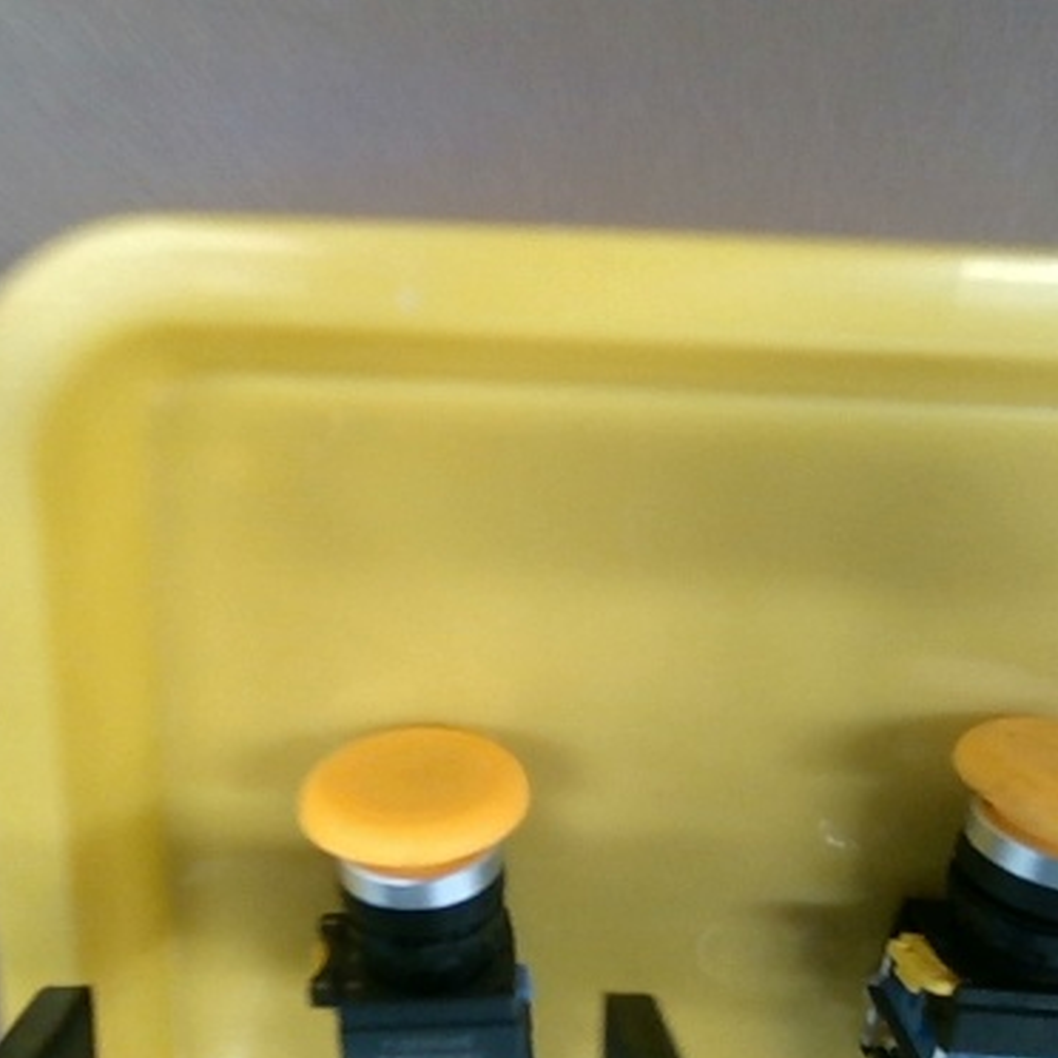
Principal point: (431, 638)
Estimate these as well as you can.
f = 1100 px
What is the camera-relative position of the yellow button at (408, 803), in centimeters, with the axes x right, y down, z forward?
(-0.4, 2.7, 18.2)
